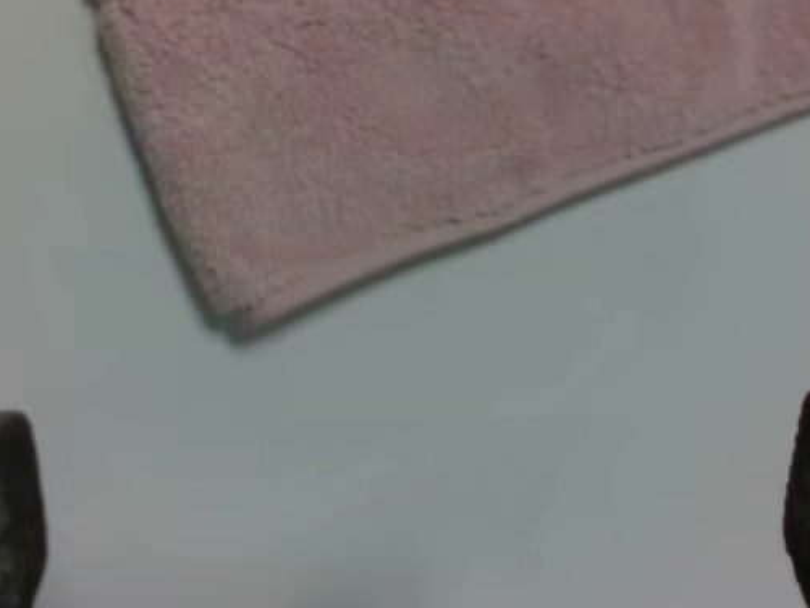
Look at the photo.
Tell me how much farther the gripper must advance to line up with the fluffy towel @ (390,42). Answer in centimetres. Round it. Say it as you would aloud.
Answer:
Thirteen centimetres
